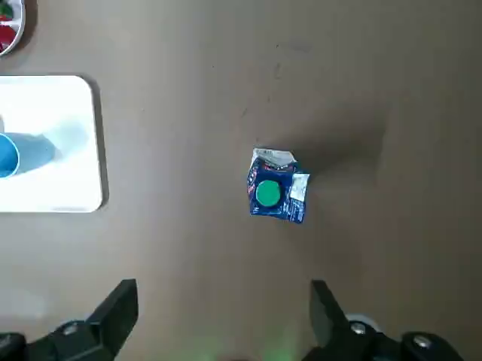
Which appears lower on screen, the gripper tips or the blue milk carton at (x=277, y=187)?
the gripper tips
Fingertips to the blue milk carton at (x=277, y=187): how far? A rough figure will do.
approx. 9 inches
